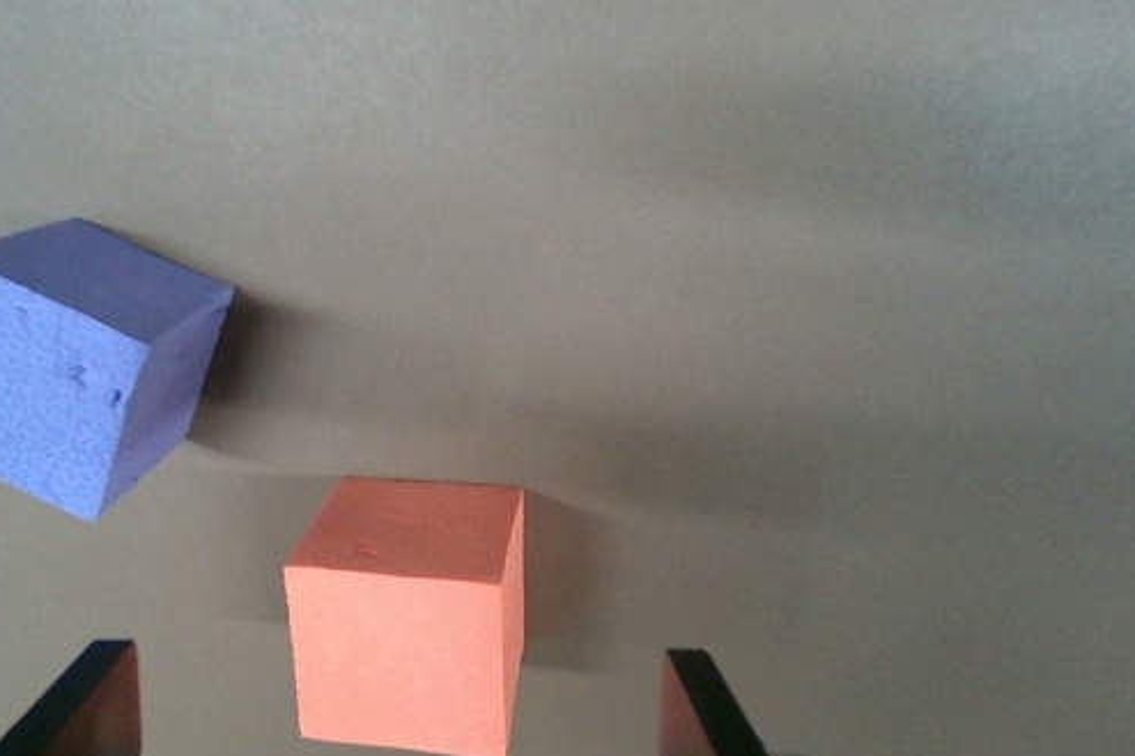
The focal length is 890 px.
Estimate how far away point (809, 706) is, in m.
0.30
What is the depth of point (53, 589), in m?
0.33
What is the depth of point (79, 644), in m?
0.34
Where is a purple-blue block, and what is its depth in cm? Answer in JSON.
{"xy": [70, 338], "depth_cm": 23.1}
